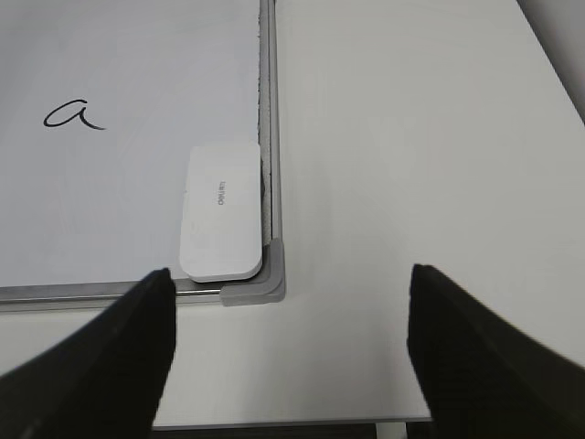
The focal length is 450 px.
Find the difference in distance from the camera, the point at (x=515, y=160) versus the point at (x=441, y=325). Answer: 12.2 in.
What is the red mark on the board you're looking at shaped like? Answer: The mark is black, not red, and it looks like a handwritten letter 'a'.
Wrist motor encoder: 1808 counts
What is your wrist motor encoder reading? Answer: My wrist motor encoder reads 1808 counts.
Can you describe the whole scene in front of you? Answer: A whiteboard with a grey frame lies on a white surface, with a short curved black mark drawn on it. A white rectangular block with small lettering rests near the board's corner. Two dark, blurry gripper fingers reach in from the bottom of the view.
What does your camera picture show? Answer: It shows part of a grey-framed whiteboard on a white surface, with a white block on the board and dark gripper fingers in the foreground.
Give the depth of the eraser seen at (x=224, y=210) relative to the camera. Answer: 14.0 in.
